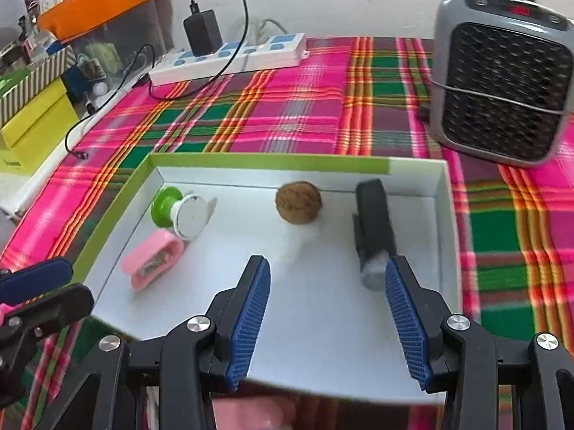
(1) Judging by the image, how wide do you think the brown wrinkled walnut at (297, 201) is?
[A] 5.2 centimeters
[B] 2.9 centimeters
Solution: B
